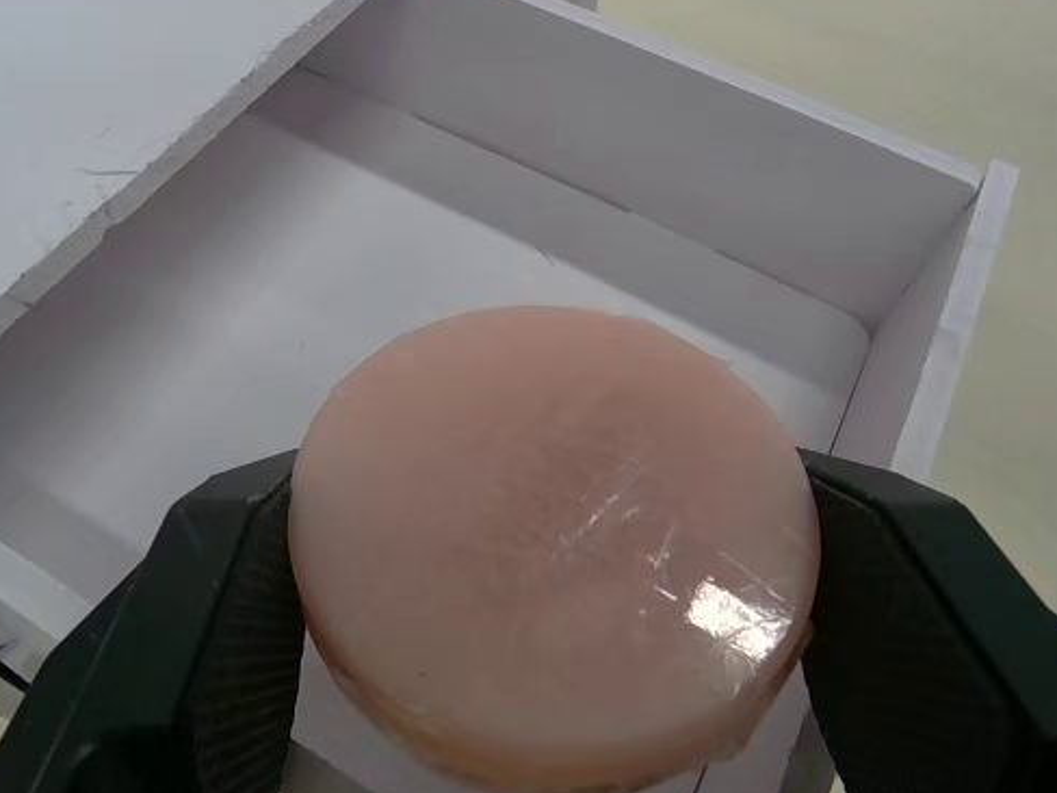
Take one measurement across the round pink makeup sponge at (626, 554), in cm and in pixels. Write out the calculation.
Real span ≈ 5.2 cm
Edges: (293, 554), (817, 554)
Apparent span = 817 − 293 = 524 px
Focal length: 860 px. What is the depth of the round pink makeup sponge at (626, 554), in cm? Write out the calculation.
Depth = focal length × real span ÷ apparent span = 860 × 5.2 ÷ 524 = 8.5 cm
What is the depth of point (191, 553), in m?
0.08
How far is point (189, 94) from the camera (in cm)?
13.6
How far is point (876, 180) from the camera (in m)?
0.15
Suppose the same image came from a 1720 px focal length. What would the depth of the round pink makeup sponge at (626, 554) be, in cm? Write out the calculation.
Depth = focal length × real span ÷ apparent span = 1720 × 5.2 ÷ 524 = 17.1 cm
